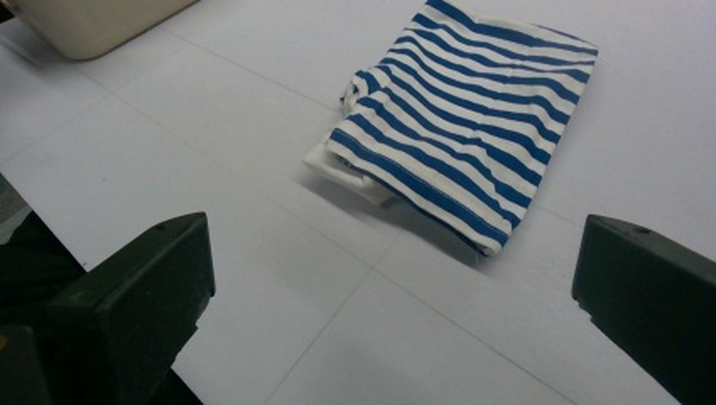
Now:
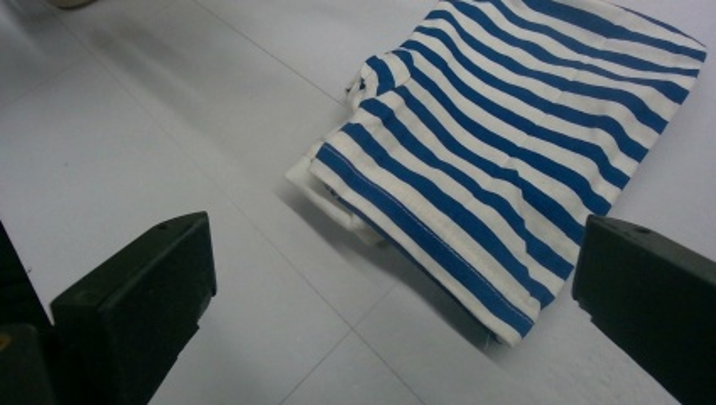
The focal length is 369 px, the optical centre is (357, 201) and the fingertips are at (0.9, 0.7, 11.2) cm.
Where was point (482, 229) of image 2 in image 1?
[461, 177]
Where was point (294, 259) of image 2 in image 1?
[317, 225]
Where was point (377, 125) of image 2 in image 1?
[372, 114]
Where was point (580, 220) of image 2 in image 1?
[530, 166]
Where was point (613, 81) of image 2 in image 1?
[539, 73]
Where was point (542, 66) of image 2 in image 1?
[487, 69]
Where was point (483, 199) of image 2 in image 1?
[459, 157]
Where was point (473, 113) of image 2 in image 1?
[441, 104]
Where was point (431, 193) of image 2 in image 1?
[420, 156]
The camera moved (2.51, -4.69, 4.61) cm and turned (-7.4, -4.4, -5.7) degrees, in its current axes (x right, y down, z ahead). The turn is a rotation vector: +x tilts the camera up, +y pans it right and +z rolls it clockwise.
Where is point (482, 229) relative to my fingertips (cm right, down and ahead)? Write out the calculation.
Same point in image 1: (461, 177)
Lens distortion: small
Without the rotation = (461, 177) rotated by (7.4, 4.4, 5.7) degrees = (499, 140)
Shift in y = 140 - 229 = -89 px
Pixels from centre = 140 - 201 = -61 px
Depth = (focal length * move down - pixels from centre * move ahead) / shift = (369 * (-4.69) - (-61) * 4.61) / (-89) = (-1730.61 - (-281.21)) / (-89) = -1449.4 / (-89) = 16.3 cm
Right of the camera = (x - centre x) * depth / focal length = (482 - 357) * 16.3 / 369 = 5.5 cm
Down from the camera = (y - centre y) * depth / focal length = (229 - 201) * 16.3 / 369 = 1.2 cm
Offset = (right, down, depth) - fingertips = (5.5, 1.2, 16.3) - (0.9, 0.7, 11.2) = (4.6, 0.5, 5.1) cm
If I closed now, would that point be between the fingertips? no
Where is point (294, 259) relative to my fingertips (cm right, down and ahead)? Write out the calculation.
Same point in image 1: (317, 225)
Lens distortion: small
Without the rotation = (317, 225) rotated by (7.4, 4.4, 5.7) degrees = (346, 175)
Shift in y = 175 - 259 = -84 px
Pixels from centre = 175 - 201 = -26 px
Depth = (focal length * move down - pixels from centre * move ahead) / shift = (369 * (-4.69) - (-26) * 4.61) / (-84) = (-1730.61 - (-119.86)) / (-84) = -1610.75 / (-84) = 19.2 cm
Right of the camera = (x - centre x) * depth / focal length = (294 - 357) * 19.2 / 369 = -3.3 cm
Down from the camera = (y - centre y) * depth / focal length = (259 - 201) * 19.2 / 369 = 3.0 cm
Offset = (right, down, depth) - fingertips = (-3.3, 3.0, 19.2) - (0.9, 0.7, 11.2) = (-4.2, 2.3, 8.0) cm
If I closed now, would that point be between the fingertips? no
